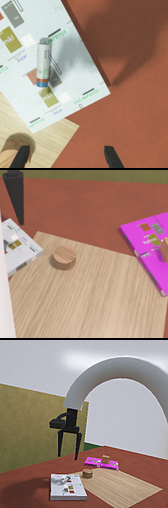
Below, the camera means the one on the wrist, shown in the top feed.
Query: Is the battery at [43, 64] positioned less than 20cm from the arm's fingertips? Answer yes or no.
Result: yes
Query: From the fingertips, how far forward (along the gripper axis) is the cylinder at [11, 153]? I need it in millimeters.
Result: 61mm
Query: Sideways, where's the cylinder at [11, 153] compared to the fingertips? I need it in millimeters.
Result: 78mm left
